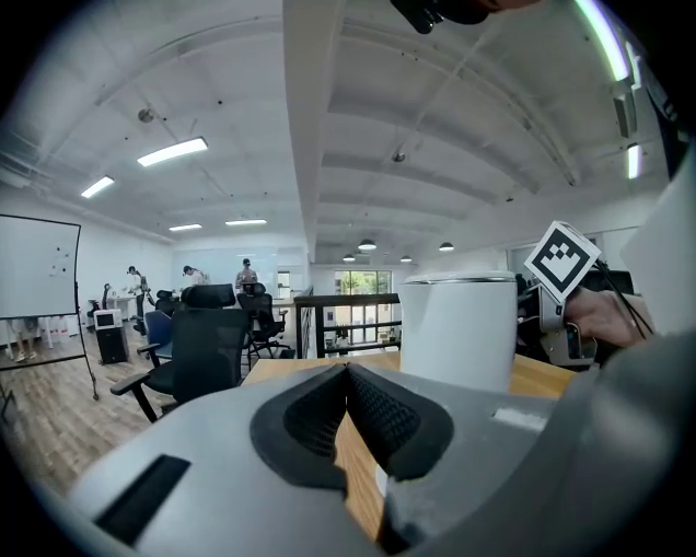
additional distance the spot at [406, 234] beyond the spot at [337, 135]:
4.3 m.
distance from the spot at [271, 327] to the spot at [490, 188]:
6.1 m.
lens-to-spot at [290, 333] distance:
2.5 m.
farther object (the spot at [490, 188] | the spot at [449, 140]):
The spot at [490, 188].
Euclidean the spot at [337, 135]–the spot at [495, 251]:
5.6 m.
the spot at [271, 327] depth estimate:
2.2 m.
depth reading for the spot at [495, 251]:
4.3 m.
